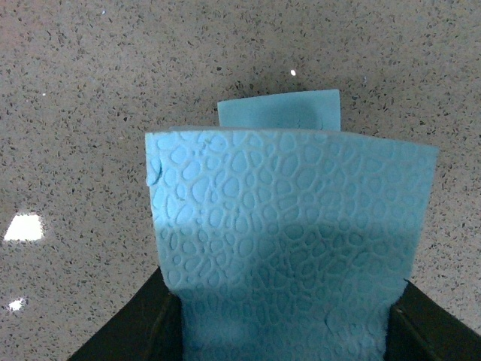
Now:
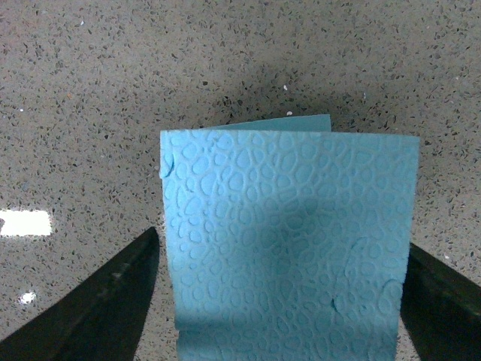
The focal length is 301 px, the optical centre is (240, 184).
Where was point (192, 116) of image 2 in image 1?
[207, 99]
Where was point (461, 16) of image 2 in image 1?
[450, 8]
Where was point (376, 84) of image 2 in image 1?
[375, 69]
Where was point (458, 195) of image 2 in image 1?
[450, 170]
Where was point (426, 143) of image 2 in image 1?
[421, 123]
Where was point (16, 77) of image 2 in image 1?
[39, 63]
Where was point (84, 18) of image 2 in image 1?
[105, 7]
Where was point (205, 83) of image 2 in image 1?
[219, 69]
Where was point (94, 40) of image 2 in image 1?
[114, 29]
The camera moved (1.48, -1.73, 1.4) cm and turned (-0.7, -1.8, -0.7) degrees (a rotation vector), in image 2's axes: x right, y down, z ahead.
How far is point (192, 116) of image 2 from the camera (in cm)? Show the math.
Match in image 1: (207, 99)
Lens distortion: small
Without the rotation = (207, 99) rotated by (0.7, 1.8, 0.7) degrees = (218, 95)
Disparity in x = 218 - 192 = 26 px
Pixels from centre = 218 - 240 = -22 px
Depth = (focal length · move right - pixels from centre · move ahead) / disparity = (301 · 1.48 - (-22) · 1.4) / 26 = (445.48 - (-30.8)) / 26 = 476.28 / 26 = 18.3 cm
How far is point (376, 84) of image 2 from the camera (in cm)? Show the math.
Match in image 1: (375, 69)
Lens distortion: small
Without the rotation = (375, 69) rotated by (0.7, 1.8, 0.7) degrees = (389, 65)
Disparity in y = 65 - 84 = -19 px
Pixels from centre = 65 - 184 = -119 px
Depth = (focal length · move down - pixels from centre · move ahead) / disparity = (301 · (-1.73) - (-119) · 1.4) / (-19) = (-520.73 - (-166.6)) / (-19) = -354.13 / (-19) = 18.6 cm
